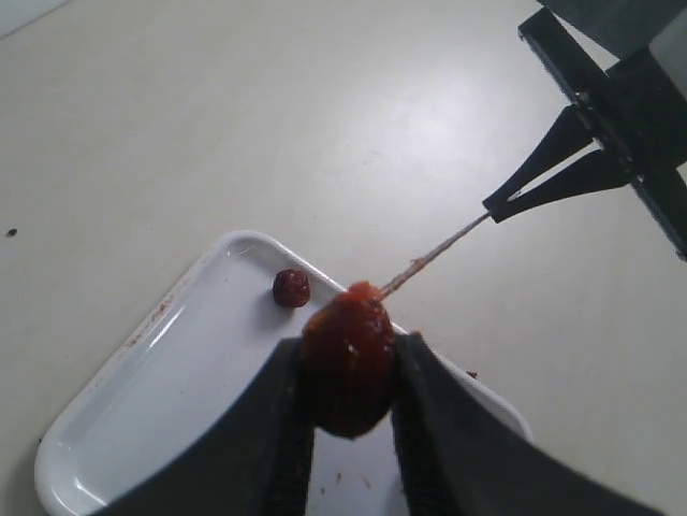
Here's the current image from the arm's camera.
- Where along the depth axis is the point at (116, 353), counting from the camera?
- 29.0 centimetres
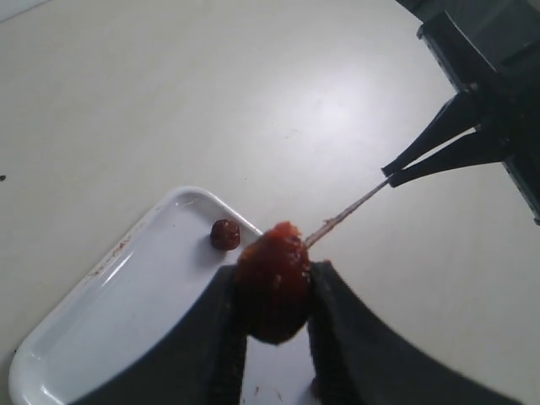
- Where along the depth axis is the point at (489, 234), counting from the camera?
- 53.1 centimetres
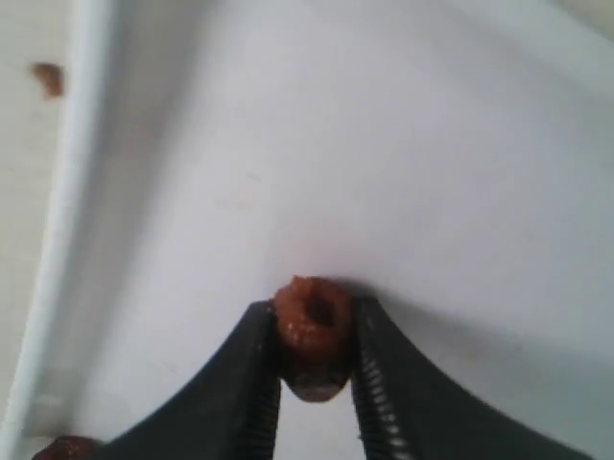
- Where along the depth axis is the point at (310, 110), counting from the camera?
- 9.9 centimetres
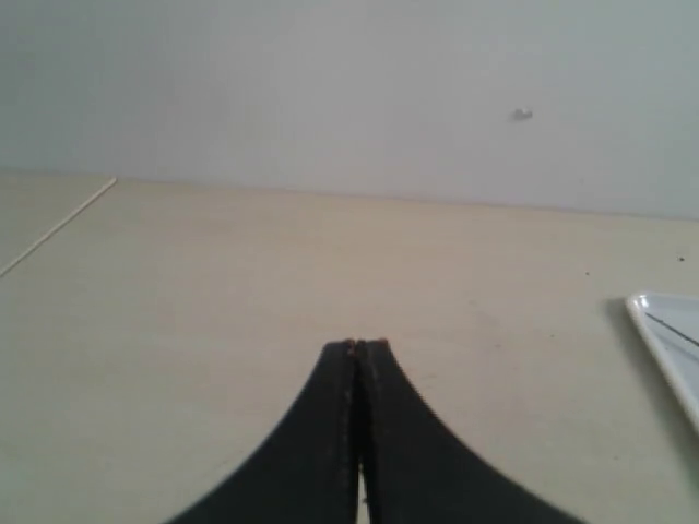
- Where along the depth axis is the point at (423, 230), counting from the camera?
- 63.0 centimetres
